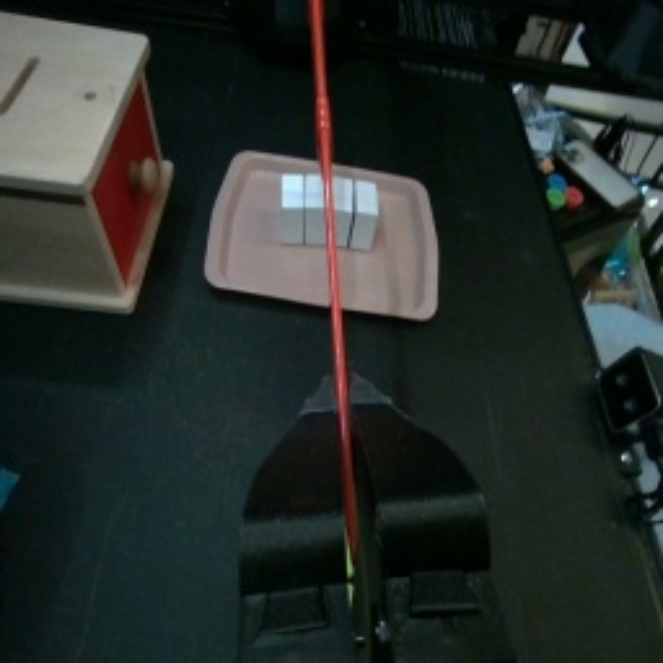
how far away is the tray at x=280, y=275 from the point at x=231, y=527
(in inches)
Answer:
7.1 inches or so.
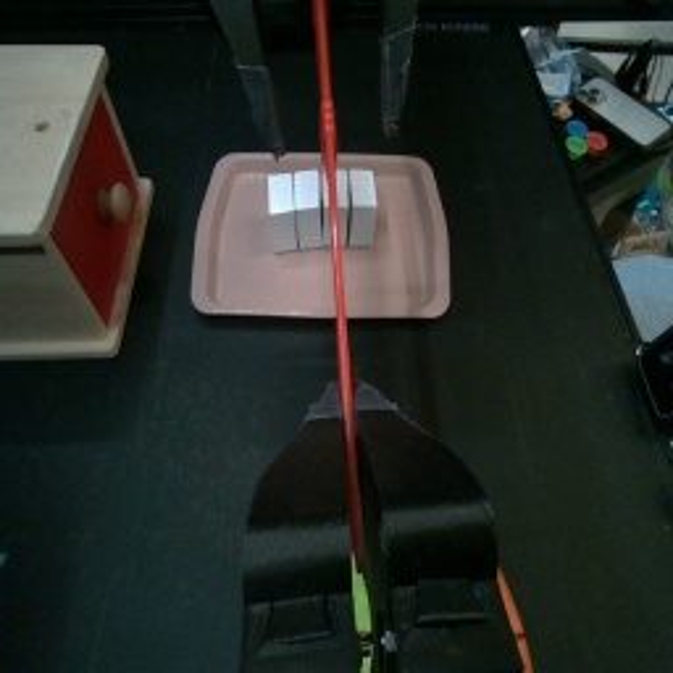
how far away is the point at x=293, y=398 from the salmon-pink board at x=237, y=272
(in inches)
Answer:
4.3 inches or so.
